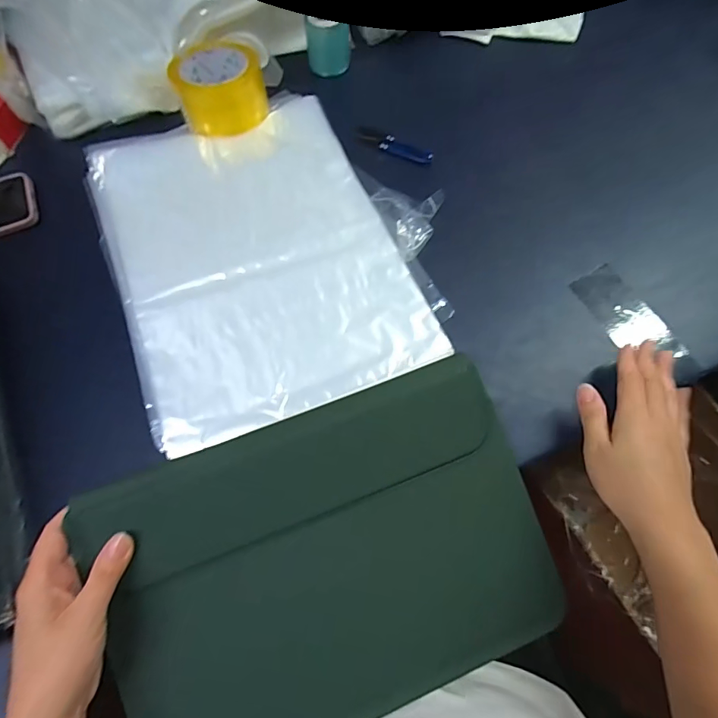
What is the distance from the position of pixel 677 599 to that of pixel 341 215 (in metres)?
0.451

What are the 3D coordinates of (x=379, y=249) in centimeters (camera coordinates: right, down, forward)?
(2.2, -11.8, 45.9)

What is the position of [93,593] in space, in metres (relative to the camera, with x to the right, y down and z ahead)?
(-0.182, 0.161, 0.293)

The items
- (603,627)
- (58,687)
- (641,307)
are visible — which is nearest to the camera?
(58,687)

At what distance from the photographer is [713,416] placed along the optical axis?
703mm

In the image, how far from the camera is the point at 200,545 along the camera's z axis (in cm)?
33.0

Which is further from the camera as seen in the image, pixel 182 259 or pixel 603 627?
pixel 603 627

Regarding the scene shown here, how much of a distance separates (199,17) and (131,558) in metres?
0.607

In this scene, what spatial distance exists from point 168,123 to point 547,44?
555mm

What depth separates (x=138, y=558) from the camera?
316 mm

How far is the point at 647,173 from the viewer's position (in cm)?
53.4

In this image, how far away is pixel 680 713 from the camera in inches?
11.12

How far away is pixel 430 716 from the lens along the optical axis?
13.29 inches

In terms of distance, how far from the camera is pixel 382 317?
1.420 ft

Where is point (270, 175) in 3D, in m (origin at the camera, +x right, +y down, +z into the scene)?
(-0.108, -0.223, 0.520)

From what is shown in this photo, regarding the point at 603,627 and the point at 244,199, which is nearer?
the point at 244,199

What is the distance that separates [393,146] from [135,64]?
0.342m

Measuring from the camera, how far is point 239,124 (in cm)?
54.2

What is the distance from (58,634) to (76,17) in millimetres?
644

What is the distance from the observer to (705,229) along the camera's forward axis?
493 millimetres

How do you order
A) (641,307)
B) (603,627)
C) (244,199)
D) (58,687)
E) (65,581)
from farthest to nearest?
(603,627) > (244,199) > (641,307) > (65,581) > (58,687)

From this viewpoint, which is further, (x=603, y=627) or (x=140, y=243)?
(x=603, y=627)

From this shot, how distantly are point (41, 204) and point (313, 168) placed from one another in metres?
0.345
